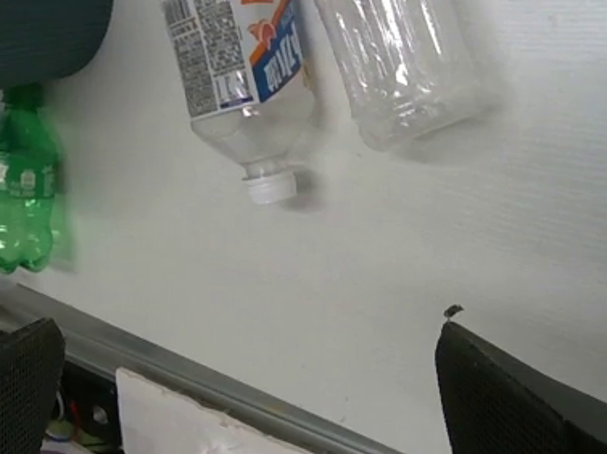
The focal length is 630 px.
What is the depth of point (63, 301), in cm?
61.5
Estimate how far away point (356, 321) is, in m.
0.418
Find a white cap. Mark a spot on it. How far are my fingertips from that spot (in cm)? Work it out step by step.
Where the fingertips would meet: at (247, 332), depth: about 14.9 cm
White cap: at (271, 189), depth: about 37.3 cm
Ahead = object depth - fingertip depth = 37.3 - 14.9 = 22.4 cm
Right of the fingertips: about 0.5 cm
Down from the fingertips: about -6.0 cm
Total distance = sqrt(ahead^2 + right^2 + down^2) = sqrt(22.4^2 + 0.5^2 + (-6.0)^2) = 23.2 cm
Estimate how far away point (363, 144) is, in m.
0.376
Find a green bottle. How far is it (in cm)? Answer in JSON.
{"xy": [21, 160], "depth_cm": 51.4}
